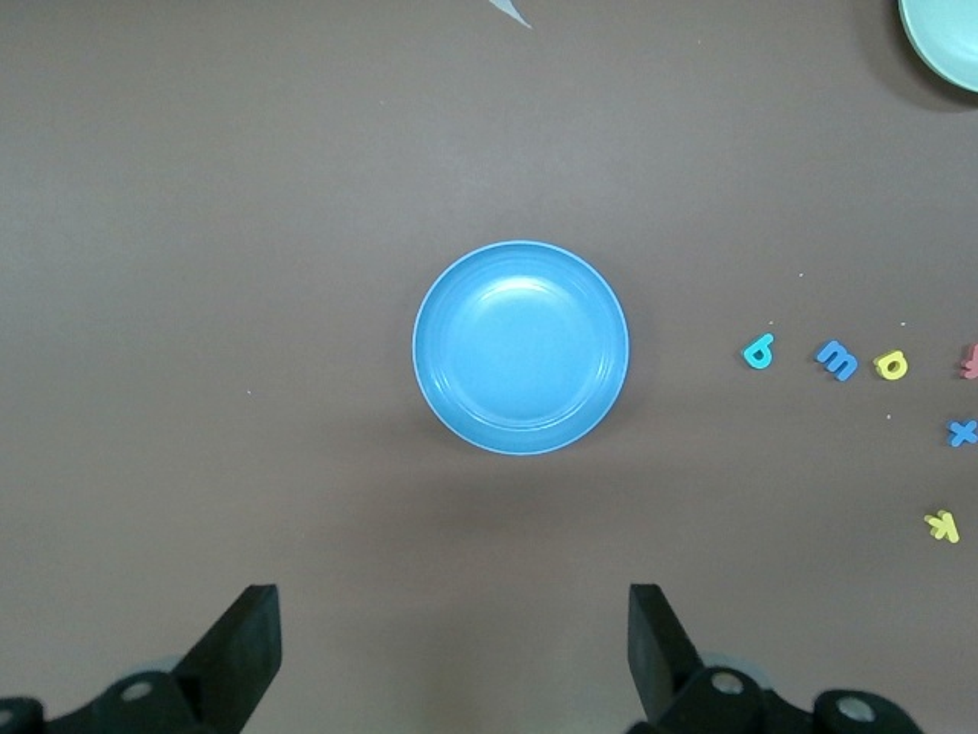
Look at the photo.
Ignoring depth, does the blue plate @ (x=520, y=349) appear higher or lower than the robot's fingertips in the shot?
higher
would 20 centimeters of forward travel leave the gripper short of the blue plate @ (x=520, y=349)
yes
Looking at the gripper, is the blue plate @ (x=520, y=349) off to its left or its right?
right
